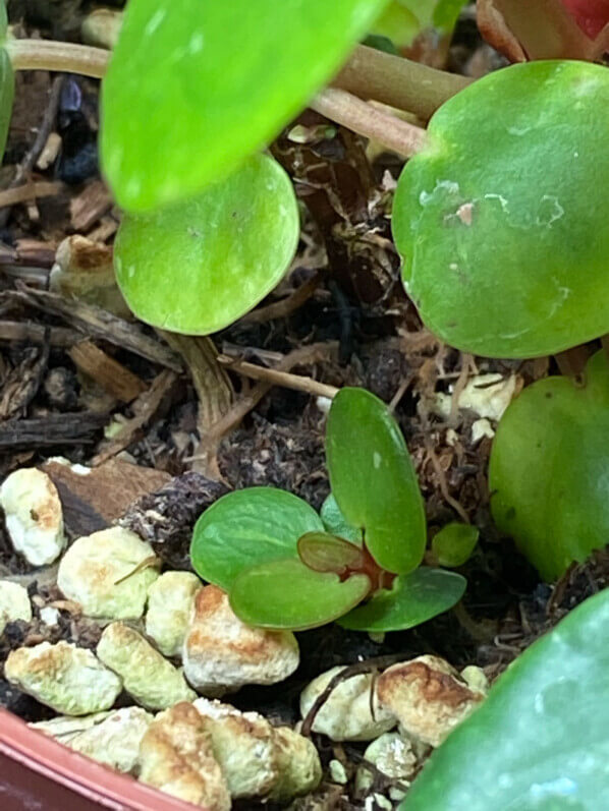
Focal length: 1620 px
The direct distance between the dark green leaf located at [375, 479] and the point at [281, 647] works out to 0.8 in.
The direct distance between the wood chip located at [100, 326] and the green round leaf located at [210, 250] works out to 1.7 in.
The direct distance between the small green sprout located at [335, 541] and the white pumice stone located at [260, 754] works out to 0.9 in.
